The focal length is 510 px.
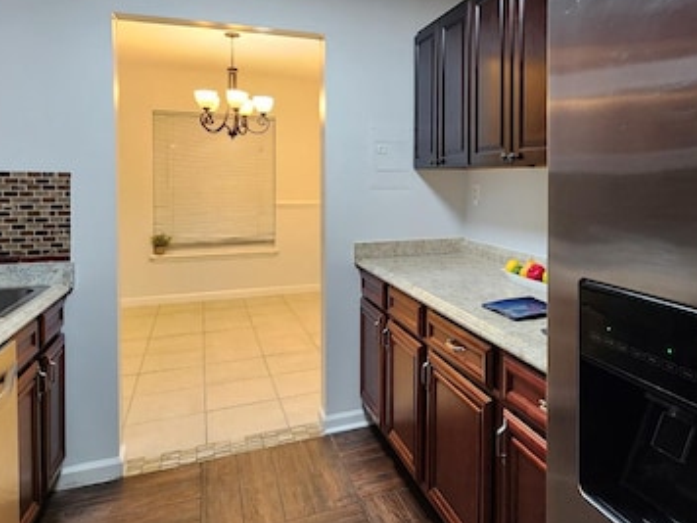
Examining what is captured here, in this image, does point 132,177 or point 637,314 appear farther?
point 132,177

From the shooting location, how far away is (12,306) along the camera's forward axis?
2.15 m

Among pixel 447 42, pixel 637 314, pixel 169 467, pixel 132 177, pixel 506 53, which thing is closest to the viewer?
pixel 637 314

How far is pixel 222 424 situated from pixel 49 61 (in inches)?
78.2

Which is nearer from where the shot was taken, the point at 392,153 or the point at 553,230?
the point at 553,230

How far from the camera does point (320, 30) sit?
264 centimetres

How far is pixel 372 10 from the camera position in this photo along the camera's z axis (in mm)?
2671

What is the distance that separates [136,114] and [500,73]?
446 cm

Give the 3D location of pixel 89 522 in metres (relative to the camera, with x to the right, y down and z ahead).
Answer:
(-0.98, 0.99, 2.42)

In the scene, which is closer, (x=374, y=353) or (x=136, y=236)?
(x=374, y=353)

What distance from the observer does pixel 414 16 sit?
2721 millimetres

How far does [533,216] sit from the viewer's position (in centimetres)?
234

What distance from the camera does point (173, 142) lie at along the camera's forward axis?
5555mm

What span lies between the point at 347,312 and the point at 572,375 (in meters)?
2.01

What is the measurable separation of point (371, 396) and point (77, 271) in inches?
59.2

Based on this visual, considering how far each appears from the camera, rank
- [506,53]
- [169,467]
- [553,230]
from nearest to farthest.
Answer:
1. [553,230]
2. [506,53]
3. [169,467]

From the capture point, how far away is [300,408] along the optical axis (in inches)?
127

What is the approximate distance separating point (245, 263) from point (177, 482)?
138 inches

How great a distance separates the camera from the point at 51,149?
8.18ft

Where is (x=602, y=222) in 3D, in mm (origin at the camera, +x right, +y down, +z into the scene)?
(437, -66, 813)

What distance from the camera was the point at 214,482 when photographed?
259 cm

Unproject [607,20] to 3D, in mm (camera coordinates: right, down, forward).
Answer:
(443, -411, 764)

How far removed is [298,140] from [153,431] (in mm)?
3669
